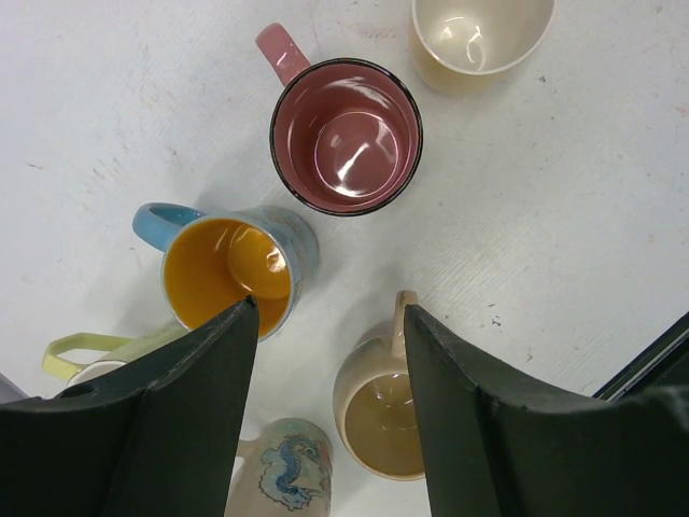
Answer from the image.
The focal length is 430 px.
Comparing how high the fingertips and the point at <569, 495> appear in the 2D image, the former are higher.
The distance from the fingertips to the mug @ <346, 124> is 22.6 centimeters.
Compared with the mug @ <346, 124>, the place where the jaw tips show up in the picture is lower.
